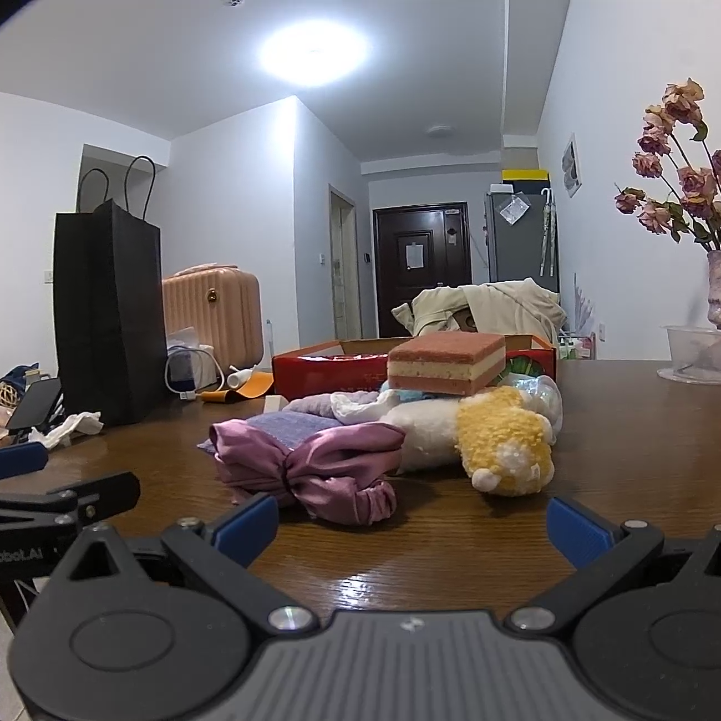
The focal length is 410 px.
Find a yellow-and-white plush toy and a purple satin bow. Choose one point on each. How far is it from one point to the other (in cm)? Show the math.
Yellow-and-white plush toy: at (506, 441), depth ≈ 23.7 cm
Purple satin bow: at (334, 474), depth ≈ 22.8 cm
Difference in the image plane ≈ 10.1 cm
Depth difference = 23.7 - 22.8 = 0.9 cm
Total distance = √(difference in the image plane² + depth difference²) = √(10.1² + 0.9²) = 10.1 cm
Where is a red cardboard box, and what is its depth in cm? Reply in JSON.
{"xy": [330, 366], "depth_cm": 46.4}
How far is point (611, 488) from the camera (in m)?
0.254
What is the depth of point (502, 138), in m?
3.701
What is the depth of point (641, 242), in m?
1.295
